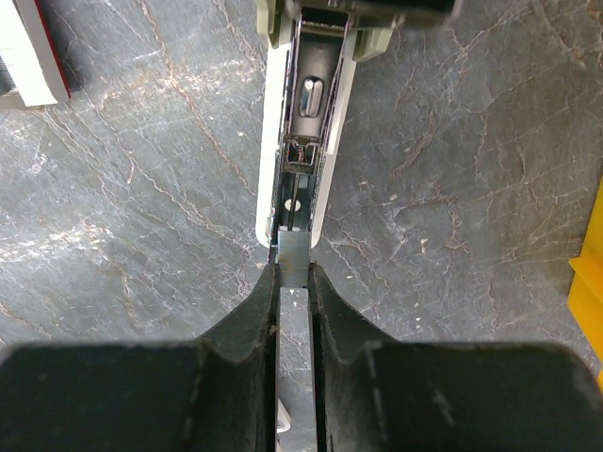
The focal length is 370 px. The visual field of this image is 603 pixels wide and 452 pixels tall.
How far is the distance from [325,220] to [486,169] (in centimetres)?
7.3

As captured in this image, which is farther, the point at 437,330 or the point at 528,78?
the point at 437,330

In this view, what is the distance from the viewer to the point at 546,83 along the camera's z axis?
0.134 meters

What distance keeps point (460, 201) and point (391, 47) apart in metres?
0.076

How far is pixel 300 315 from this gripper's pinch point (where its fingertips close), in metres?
0.078

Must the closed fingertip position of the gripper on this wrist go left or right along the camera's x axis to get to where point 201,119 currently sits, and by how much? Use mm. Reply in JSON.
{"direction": "left", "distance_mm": 37}

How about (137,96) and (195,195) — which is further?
(195,195)

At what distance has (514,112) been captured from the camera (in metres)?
0.140

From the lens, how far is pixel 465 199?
0.165 metres

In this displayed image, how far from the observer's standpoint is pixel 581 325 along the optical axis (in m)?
0.187

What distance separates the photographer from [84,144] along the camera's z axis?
153 millimetres

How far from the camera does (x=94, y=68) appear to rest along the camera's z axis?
0.134 meters

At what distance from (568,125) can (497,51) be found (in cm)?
4.5

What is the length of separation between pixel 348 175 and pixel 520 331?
157 millimetres

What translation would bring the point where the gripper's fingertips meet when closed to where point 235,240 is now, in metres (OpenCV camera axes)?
(-0.030, -0.011, 0.035)

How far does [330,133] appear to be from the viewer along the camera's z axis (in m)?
0.114

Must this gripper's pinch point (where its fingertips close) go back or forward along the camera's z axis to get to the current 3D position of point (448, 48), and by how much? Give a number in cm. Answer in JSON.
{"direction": "back", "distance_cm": 2.2}

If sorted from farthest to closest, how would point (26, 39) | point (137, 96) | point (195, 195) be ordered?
point (195, 195), point (137, 96), point (26, 39)

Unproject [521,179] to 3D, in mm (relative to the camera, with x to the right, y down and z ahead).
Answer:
(96, -20, 158)

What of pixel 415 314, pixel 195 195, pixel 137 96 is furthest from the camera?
pixel 415 314

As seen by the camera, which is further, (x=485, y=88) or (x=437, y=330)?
(x=437, y=330)

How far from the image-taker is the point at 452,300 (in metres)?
0.207

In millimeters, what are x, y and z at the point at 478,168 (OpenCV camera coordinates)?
(76, -25, 156)

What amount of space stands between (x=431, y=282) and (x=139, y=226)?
0.154 meters

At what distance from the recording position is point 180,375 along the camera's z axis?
3.2cm

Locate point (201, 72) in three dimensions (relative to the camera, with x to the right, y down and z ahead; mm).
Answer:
(-36, -57, 134)

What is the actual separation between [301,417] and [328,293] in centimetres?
23.2
